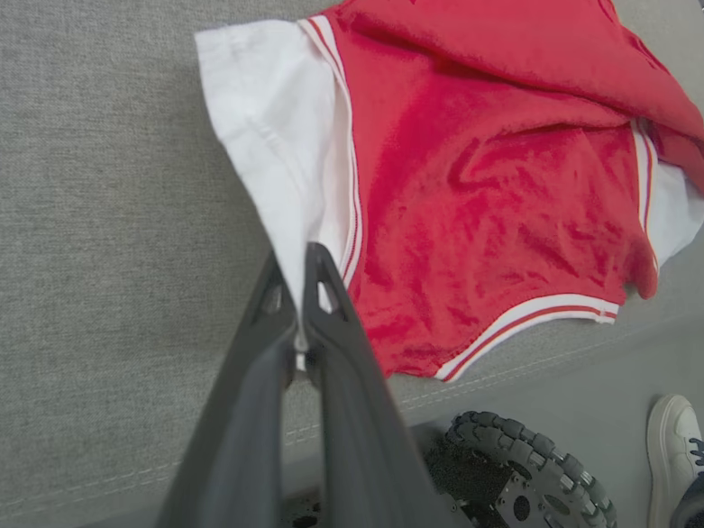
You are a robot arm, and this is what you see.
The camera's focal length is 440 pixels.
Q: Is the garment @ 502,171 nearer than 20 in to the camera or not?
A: Yes.
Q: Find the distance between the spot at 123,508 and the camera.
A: ~6.7 in.
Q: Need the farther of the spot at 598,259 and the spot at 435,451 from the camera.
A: The spot at 435,451.
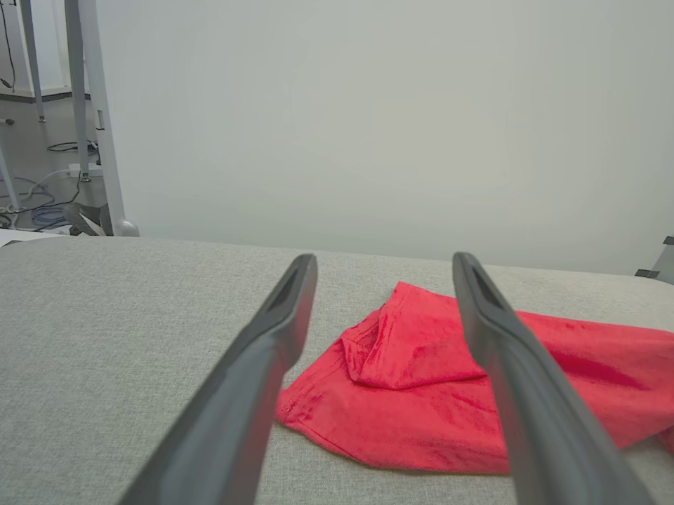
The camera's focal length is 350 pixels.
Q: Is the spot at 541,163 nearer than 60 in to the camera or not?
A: Yes.
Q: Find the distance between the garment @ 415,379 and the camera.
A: ~10.8 in.
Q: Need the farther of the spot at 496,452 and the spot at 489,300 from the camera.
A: The spot at 496,452.
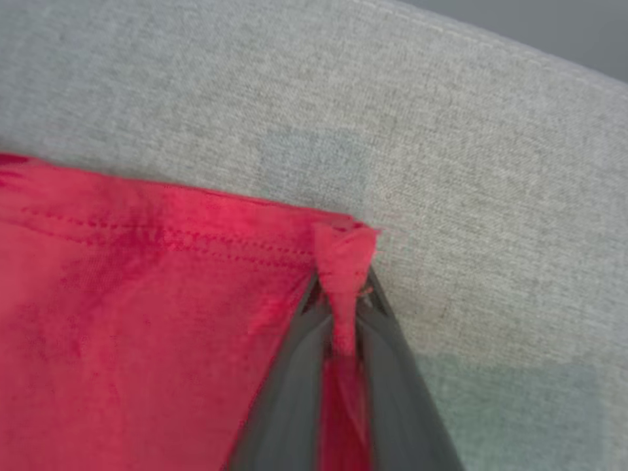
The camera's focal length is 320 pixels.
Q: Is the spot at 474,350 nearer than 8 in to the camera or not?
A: Yes.
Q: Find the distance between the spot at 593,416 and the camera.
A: ~3.3 in.
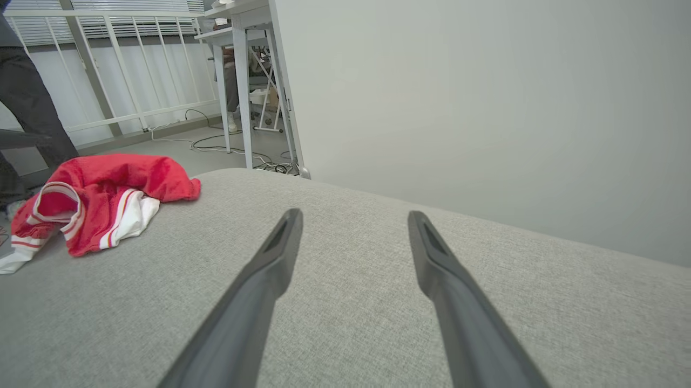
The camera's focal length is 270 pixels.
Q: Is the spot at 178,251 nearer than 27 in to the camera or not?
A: Yes.
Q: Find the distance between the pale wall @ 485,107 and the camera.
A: ~17.6 in.
